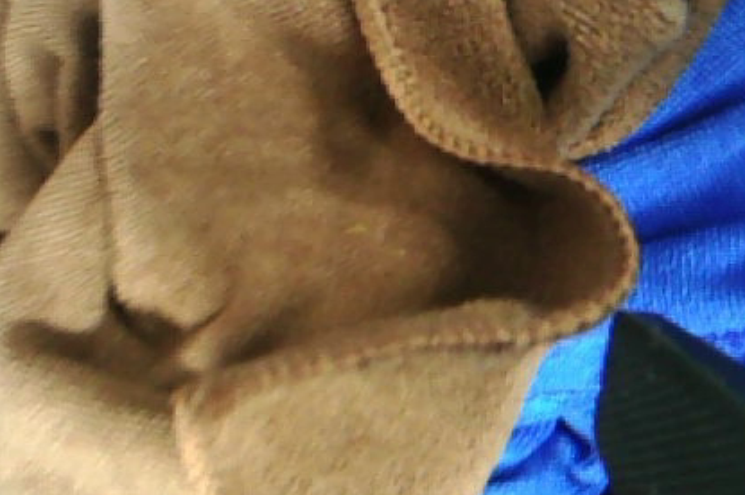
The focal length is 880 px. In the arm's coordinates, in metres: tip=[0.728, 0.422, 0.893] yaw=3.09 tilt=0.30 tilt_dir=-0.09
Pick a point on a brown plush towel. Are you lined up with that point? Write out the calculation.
Brown plush towel: at (248, 185)
Going straight down, the gripper lands at: (348, 238)
Error right in the image ≈ -0.020 m
Error up in the image ≈ 0.007 m
Image right, in the arm's axes = (cos(yaw), sin(yaw)) = (cos(3.09), sin(3.09)) = (-0.999, 0.052)
Image up, in the arm's axes = (-sin(yaw), cos(yaw)) = (-0.052, -0.999)
Move = error right × image right + error up × image up = -0.020 × (-0.999, 0.052) + 0.007 × (-0.052, -0.999) = (0.020, -0.008) m
Goal = tip + move = (0.728, 0.422) + (0.020, -0.008) = (0.748, 0.414) m
Distance to move = √(0.020² + (-0.008)²) = 0.022 m
Lined up (within 0.02 m)? 0.022 ≥ 0.02, so no
